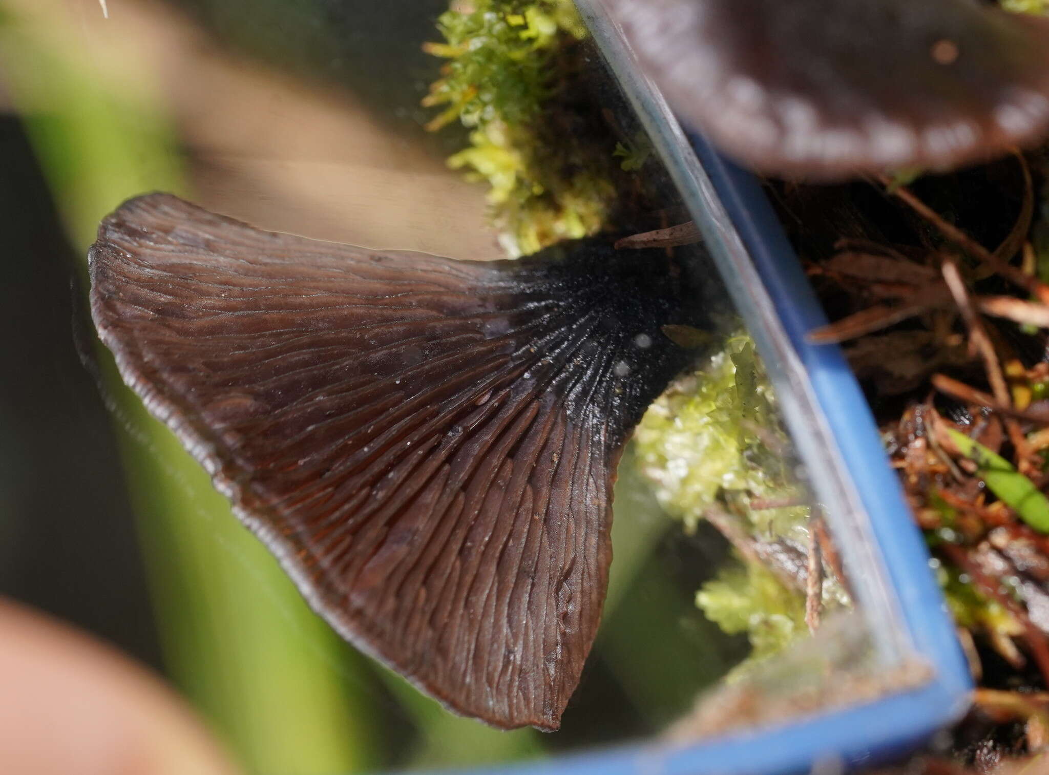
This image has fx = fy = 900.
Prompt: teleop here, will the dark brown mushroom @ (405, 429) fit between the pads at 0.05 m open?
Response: yep

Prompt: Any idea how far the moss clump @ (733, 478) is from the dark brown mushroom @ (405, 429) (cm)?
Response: 2 cm

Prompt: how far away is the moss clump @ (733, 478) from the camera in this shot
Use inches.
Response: 2 in

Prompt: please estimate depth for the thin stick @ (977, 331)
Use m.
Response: 0.03 m

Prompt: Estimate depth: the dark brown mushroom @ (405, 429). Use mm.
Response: 37 mm

